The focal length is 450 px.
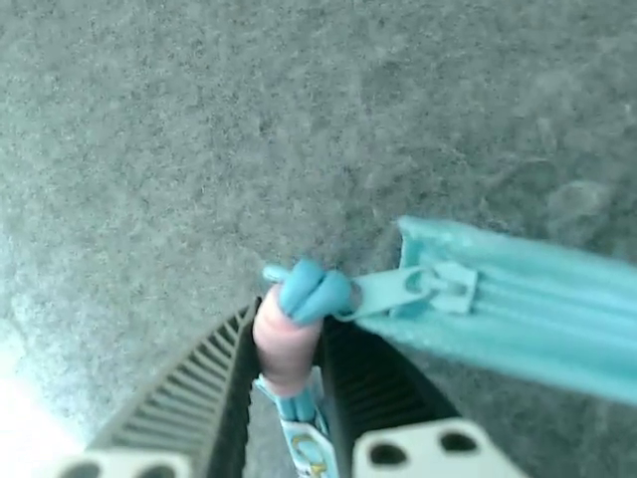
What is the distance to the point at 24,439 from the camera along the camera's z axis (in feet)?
0.672

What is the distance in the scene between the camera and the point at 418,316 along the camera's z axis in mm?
93

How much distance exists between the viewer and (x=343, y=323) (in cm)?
10.7

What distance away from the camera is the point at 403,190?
0.655 feet

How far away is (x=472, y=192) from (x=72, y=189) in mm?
198

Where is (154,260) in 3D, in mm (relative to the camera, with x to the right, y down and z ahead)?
(-78, 9, 215)

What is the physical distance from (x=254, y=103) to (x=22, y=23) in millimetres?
164

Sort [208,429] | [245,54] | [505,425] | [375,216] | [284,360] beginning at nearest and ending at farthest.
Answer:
[208,429]
[284,360]
[505,425]
[375,216]
[245,54]

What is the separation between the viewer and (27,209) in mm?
236

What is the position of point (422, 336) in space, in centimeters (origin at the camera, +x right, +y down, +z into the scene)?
(2.2, 2.0, 9.2)

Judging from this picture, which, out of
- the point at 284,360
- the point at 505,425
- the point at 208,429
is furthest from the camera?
the point at 505,425

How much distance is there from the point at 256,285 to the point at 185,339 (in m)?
0.040

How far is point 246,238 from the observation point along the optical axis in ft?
0.685

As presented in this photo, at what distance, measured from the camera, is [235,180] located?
0.714ft

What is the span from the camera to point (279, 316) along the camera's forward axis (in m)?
0.096

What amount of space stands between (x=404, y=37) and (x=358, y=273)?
0.386 ft

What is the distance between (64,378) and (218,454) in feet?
0.550

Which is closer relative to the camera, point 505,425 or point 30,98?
point 505,425

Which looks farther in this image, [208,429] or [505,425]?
[505,425]

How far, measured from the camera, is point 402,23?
8.70 inches

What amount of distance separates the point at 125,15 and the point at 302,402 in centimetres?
24.4

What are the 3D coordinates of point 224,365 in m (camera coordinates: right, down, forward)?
(-0.020, 0.027, 0.097)

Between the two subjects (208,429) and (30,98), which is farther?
(30,98)
